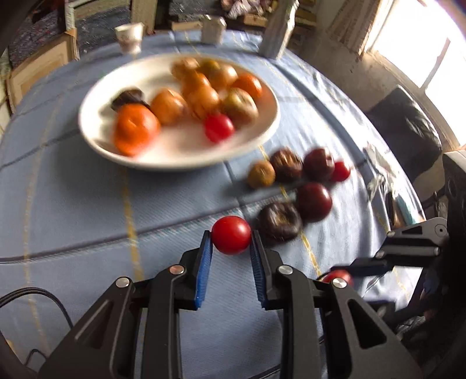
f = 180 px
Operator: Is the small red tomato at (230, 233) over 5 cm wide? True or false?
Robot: false
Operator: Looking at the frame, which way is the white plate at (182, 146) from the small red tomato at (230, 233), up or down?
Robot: up
